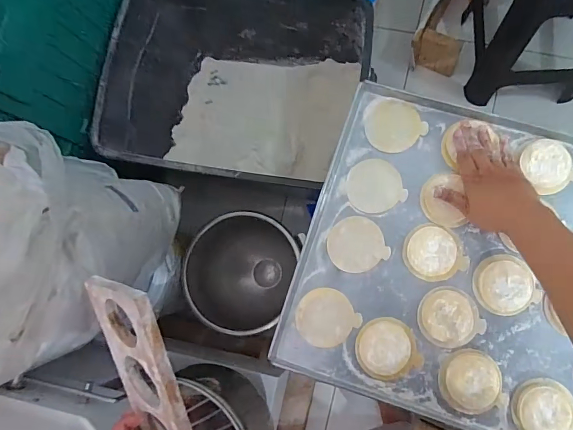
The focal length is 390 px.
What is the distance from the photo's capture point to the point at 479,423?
455 millimetres

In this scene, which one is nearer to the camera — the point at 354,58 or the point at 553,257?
the point at 553,257

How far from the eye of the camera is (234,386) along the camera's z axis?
0.935 metres

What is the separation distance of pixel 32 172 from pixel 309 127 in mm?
798

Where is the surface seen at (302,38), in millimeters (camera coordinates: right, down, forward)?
(60, -534, 1211)

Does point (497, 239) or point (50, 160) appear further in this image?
point (50, 160)

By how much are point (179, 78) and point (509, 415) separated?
4.359ft

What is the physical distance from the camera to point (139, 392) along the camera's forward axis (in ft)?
1.593

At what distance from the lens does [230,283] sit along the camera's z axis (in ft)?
4.027

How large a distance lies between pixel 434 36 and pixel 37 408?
4.252 ft

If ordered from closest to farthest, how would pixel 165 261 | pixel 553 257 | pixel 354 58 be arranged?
pixel 553 257, pixel 165 261, pixel 354 58

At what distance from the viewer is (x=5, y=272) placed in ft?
1.715

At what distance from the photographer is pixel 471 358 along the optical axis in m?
0.461

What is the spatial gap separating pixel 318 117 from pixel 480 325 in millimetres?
924

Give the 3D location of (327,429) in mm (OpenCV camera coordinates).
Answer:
(135, 669, 1193)

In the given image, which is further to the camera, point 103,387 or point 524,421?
point 103,387

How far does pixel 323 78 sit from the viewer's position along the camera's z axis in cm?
126.7

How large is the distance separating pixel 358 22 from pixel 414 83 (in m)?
0.405

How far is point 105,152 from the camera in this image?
3.559ft

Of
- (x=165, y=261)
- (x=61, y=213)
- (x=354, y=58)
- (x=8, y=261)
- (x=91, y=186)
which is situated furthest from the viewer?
(x=354, y=58)

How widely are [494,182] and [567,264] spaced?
12.7cm

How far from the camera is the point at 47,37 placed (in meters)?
1.016

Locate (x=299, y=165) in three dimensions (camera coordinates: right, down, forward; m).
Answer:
(0.051, -0.155, 1.254)
